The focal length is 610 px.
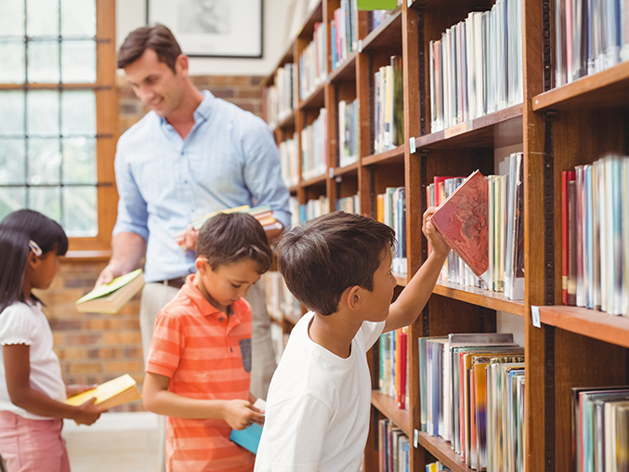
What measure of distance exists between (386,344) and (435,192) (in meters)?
0.61

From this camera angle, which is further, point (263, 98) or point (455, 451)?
point (263, 98)

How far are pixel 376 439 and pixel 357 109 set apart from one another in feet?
3.66

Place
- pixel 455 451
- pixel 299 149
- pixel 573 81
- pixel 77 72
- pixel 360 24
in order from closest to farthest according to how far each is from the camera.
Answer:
pixel 573 81 < pixel 455 451 < pixel 360 24 < pixel 299 149 < pixel 77 72

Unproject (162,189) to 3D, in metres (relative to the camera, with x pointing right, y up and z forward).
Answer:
(-0.54, 0.17, 2.14)

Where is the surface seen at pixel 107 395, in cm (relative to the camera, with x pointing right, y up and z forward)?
(-64, -49, 186)

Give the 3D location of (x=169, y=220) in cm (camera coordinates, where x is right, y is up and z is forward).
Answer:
(-51, 5, 213)

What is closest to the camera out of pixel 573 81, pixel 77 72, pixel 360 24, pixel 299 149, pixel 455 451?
pixel 573 81

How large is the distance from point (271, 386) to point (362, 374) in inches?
7.4

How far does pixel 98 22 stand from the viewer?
4.00 metres

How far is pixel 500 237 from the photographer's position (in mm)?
1253

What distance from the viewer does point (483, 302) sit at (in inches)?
48.9

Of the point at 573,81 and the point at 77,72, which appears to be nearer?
the point at 573,81

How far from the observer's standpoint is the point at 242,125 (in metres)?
2.16

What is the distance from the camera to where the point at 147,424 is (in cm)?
383

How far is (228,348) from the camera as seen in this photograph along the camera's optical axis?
1.55m

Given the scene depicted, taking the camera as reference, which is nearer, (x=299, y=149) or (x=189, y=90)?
(x=189, y=90)

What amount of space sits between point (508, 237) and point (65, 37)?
370 cm

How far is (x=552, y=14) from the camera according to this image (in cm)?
104

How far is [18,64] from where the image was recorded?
13.1 ft

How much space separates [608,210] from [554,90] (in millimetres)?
207

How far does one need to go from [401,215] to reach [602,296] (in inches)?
32.5

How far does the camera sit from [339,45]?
2341 mm
